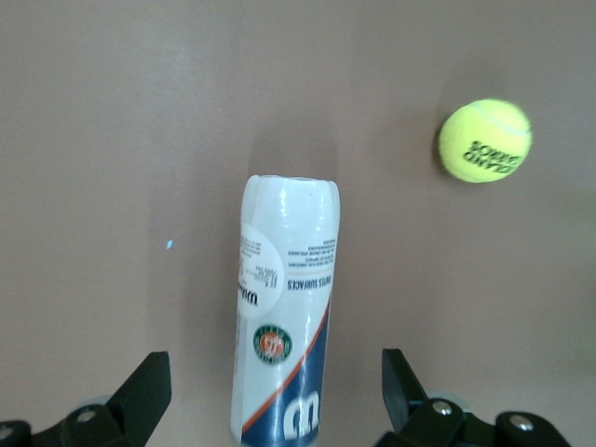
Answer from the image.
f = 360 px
> If you ran np.flipud on the photo, which side would the yellow-green tennis ball appear on, left or right?
right
> From the camera's view, to sweep the yellow-green tennis ball away from the gripper, do you sweep to the left?
no
